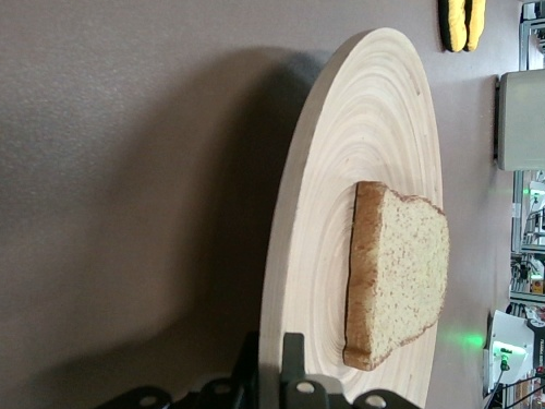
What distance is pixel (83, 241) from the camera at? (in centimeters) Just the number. 14.2
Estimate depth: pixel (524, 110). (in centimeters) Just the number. 99.3
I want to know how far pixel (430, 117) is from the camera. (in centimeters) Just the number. 31.6
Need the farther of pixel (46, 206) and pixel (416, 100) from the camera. pixel (416, 100)
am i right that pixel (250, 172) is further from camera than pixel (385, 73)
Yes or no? No
